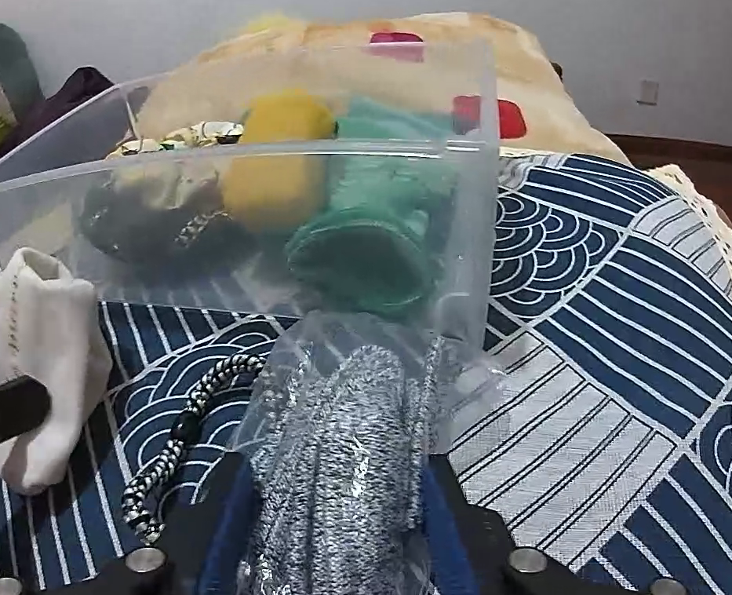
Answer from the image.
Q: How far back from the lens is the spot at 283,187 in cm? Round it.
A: 14 centimetres
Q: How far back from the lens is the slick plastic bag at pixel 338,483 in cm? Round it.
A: 10 centimetres
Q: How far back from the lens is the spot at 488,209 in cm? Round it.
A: 13 centimetres
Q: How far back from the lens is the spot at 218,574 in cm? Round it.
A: 7 centimetres
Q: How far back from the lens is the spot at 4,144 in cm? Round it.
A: 77 centimetres
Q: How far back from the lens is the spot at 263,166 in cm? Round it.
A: 14 centimetres
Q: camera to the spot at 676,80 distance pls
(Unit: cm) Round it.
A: 138 centimetres
